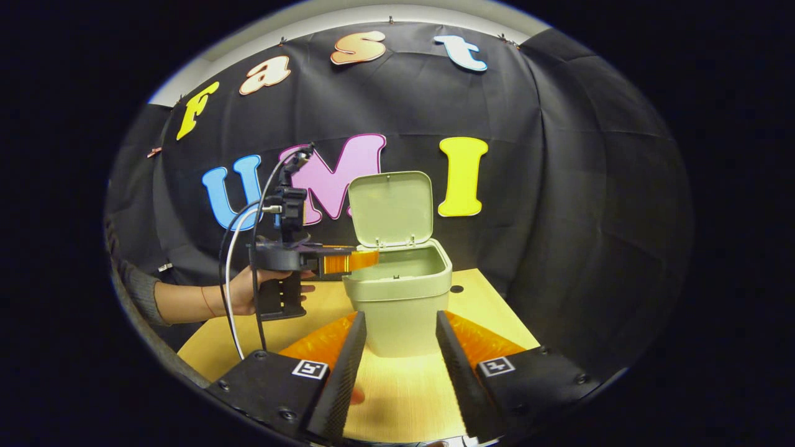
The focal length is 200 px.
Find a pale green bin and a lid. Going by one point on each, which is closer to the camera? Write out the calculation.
Pale green bin: pixel (399, 289), depth: about 31.0 cm
Lid: pixel (390, 196), depth: about 45.2 cm
Depths: 31.0 < 45.2
Closer: pale green bin
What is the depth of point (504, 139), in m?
0.55
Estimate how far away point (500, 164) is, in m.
0.59
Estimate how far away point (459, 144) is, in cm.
55.5
